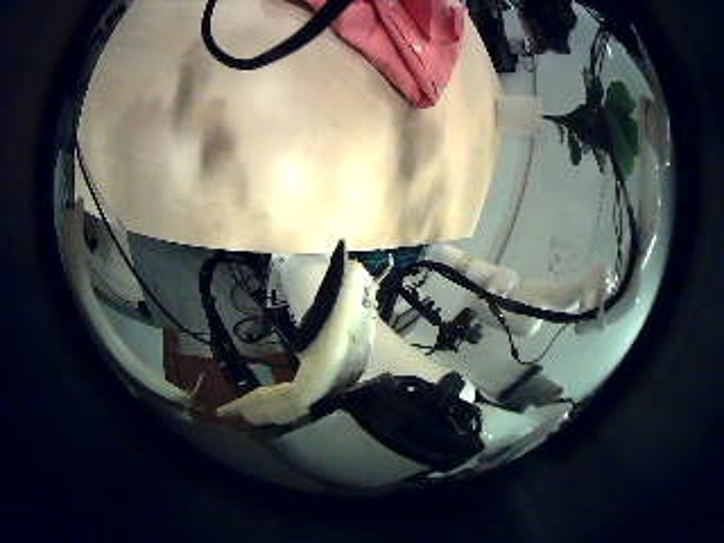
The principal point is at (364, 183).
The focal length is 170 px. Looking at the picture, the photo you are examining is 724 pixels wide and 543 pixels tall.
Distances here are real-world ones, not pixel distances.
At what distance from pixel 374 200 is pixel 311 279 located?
6.27 inches

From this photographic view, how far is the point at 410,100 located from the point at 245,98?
0.799 feet

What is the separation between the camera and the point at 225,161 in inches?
5.87

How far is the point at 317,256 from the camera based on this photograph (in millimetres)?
260

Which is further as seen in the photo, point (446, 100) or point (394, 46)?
point (446, 100)

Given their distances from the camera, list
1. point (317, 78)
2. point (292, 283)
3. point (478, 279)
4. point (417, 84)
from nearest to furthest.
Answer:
point (317, 78) → point (292, 283) → point (417, 84) → point (478, 279)

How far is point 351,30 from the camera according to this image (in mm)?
170

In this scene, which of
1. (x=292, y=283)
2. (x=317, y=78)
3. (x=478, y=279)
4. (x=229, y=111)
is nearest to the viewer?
(x=229, y=111)

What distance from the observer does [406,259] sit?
0.509m

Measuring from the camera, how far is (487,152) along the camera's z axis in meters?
0.610

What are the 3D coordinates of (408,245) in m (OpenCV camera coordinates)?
(0.107, 0.152, 0.398)

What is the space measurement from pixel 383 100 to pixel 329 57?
10.5cm

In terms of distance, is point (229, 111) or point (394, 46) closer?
point (229, 111)

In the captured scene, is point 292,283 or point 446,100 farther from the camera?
point 446,100

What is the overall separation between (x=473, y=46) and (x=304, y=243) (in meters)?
0.717

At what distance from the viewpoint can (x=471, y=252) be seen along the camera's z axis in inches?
42.27

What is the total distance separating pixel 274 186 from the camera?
0.621 feet

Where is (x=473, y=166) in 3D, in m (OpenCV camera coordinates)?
(0.386, -0.060, 0.540)

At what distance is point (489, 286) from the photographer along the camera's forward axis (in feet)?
1.147

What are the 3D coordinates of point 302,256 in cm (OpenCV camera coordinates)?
(-9.9, 11.7, 25.0)

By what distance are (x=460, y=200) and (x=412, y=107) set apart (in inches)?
15.24

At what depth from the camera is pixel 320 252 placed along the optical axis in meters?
0.252

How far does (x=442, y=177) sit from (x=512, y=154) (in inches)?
40.35
